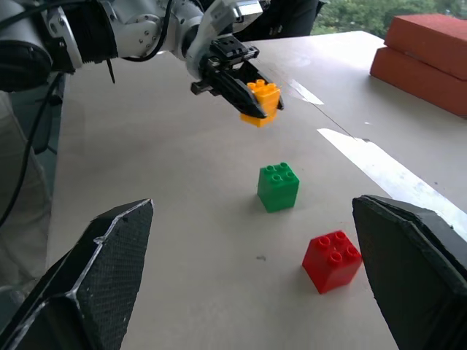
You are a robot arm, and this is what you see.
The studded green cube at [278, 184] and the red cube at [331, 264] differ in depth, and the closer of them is the red cube.
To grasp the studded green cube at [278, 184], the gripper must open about 4.2 centimetres.
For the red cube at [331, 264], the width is 4.4 centimetres.
